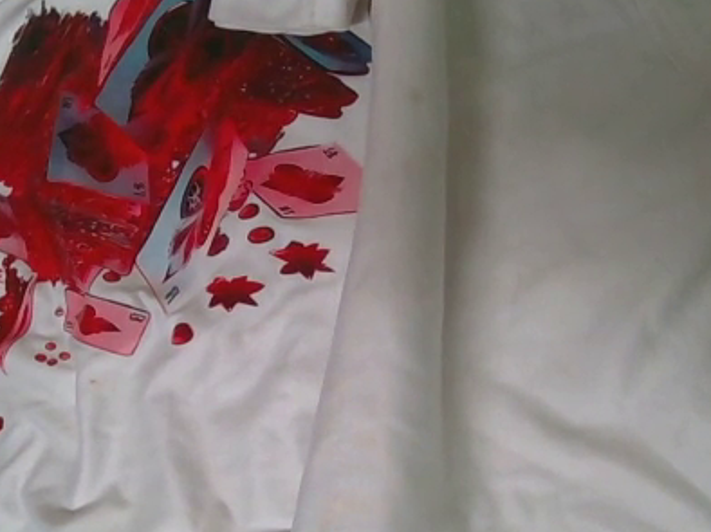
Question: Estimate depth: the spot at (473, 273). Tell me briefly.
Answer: It's 22.2 cm away.

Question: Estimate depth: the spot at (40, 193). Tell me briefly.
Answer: It's 32.6 cm away.

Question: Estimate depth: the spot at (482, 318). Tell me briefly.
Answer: It's 21.7 cm away.

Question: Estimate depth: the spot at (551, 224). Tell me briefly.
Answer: It's 21.4 cm away.

